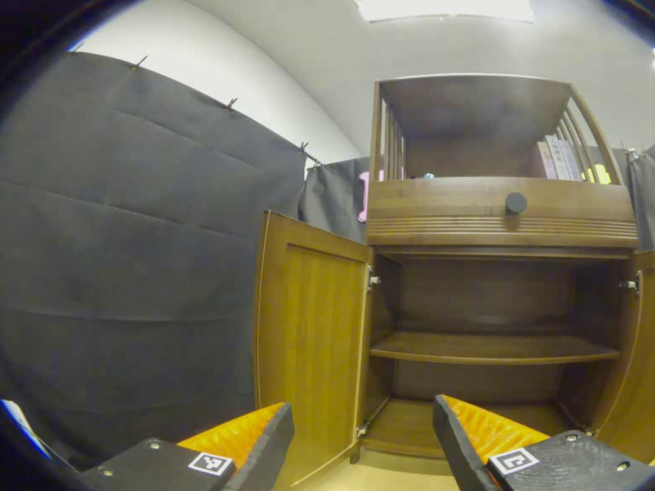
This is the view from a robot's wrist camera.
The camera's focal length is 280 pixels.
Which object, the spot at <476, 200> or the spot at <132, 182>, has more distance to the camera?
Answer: The spot at <132, 182>
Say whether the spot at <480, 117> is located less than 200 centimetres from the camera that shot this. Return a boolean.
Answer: True
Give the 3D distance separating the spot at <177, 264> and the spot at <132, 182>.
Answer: 40.8 centimetres
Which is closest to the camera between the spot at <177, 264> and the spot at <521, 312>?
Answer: The spot at <521, 312>
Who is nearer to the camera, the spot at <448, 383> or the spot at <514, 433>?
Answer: The spot at <514, 433>
